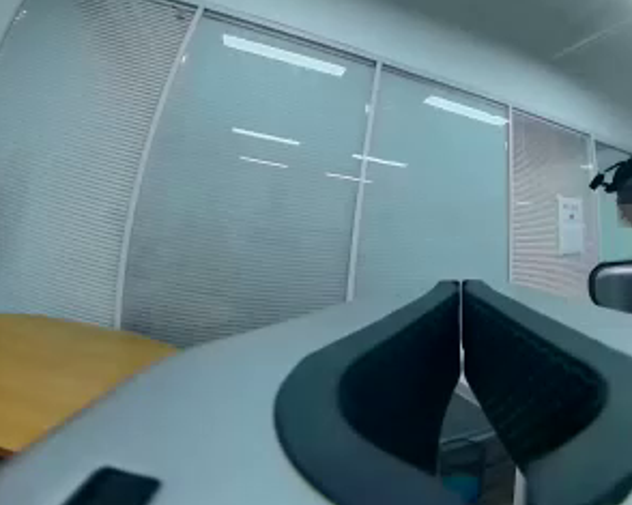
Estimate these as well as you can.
Operator: Is point (572,74) more in the foreground than point (312,136)? Answer in JSON.
Robot: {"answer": false}
Operator: How far off is point (338,181) from whoever took this picture, in feet? Answer in JSON.
Robot: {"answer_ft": 5.8}
Operator: What depth would a depth sensor at the camera report for point (379,168), in feet? Answer in JSON.
Robot: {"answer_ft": 5.9}
Operator: If you stretched a string from point (379,168) straight to point (312,136), how long would it be, in feet? Answer in JSON.
Robot: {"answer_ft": 1.3}
Operator: Say the depth of point (564,235). Report lengths in feet. Answer in JSON.
Robot: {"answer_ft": 6.8}
Operator: Distance of point (360,183) relative to point (338,181), in feet? Answer in JSON.
Robot: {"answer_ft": 0.4}
